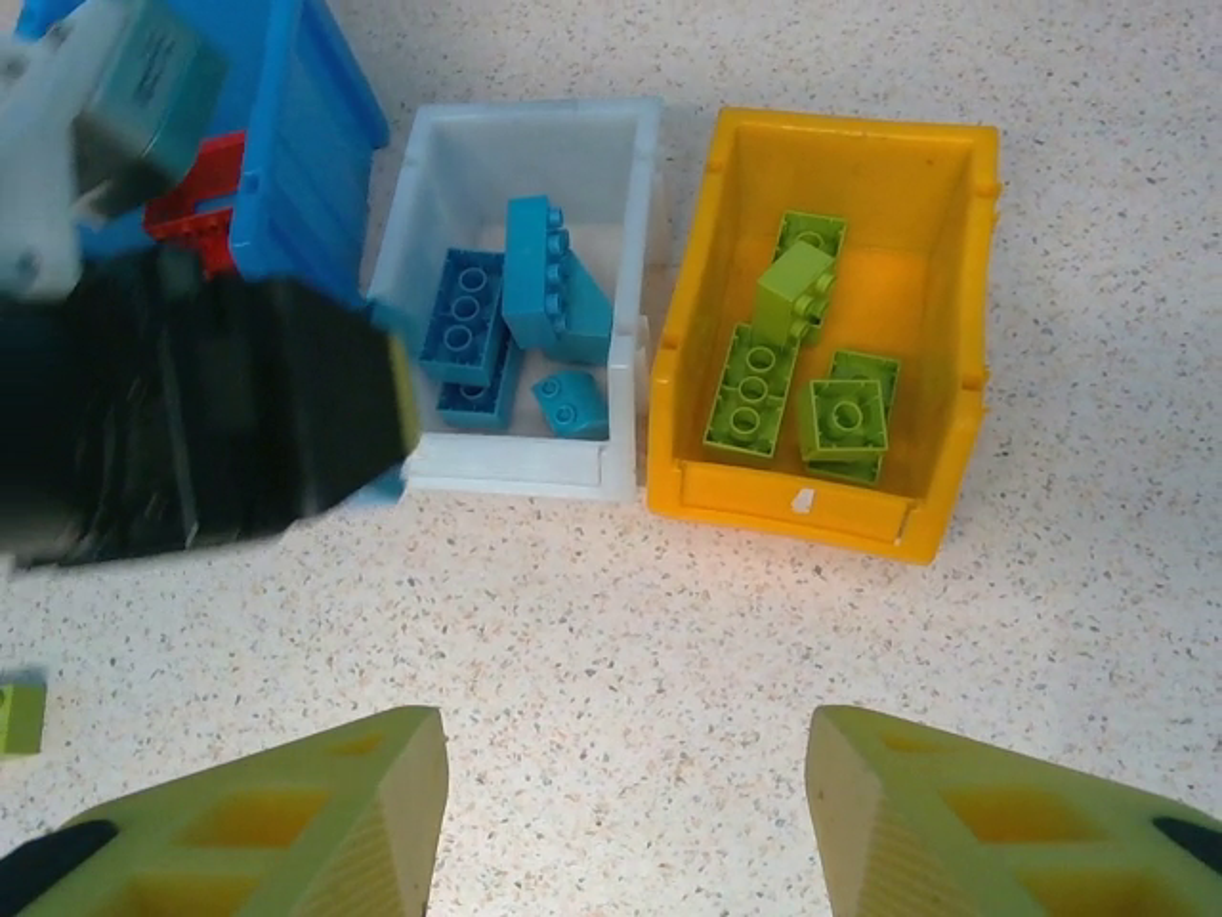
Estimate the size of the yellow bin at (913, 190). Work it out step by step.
True span ≈ 18.1 cm
Opposite edges: (806, 537), (839, 120)
Span in pixels = sqrt((839 - 806)^2 + (537 - 120)^2) = 418 px
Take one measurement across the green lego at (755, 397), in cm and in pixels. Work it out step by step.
True span ≈ 3.1 cm
Opposite edges: (718, 388), (783, 404)
Span in pixels = sqrt((783 - 718)^2 + (404 - 388)^2) = 67 px
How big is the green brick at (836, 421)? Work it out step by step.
True span ≈ 3.7 cm
Opposite edges: (799, 421), (884, 421)
Span in pixels = 884 - 799 = 85 px
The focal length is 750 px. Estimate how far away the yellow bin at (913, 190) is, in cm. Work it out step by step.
Depth = focal length * true span / span in pixels = 750 * 18.1 / 418 = 32.5 cm
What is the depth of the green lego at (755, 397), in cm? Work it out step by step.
Depth = focal length * true span / span in pixels = 750 * 3.1 / 67 = 34.7 cm
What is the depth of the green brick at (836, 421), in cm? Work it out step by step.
Depth = focal length * true span / span in pixels = 750 * 3.7 / 85 = 32.6 cm
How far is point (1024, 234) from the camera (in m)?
0.38
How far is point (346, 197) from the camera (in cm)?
41.3
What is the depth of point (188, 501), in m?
0.14
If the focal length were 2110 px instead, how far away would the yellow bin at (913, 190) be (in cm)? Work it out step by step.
Depth = focal length * true span / span in pixels = 2110 * 18.1 / 418 = 91.4 cm
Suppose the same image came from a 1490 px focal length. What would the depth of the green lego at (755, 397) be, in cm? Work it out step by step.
Depth = focal length * true span / span in pixels = 1490 * 3.1 / 67 = 68.9 cm
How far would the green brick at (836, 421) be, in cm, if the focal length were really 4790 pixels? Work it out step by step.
Depth = focal length * true span / span in pixels = 4790 * 3.7 / 85 = 208.5 cm
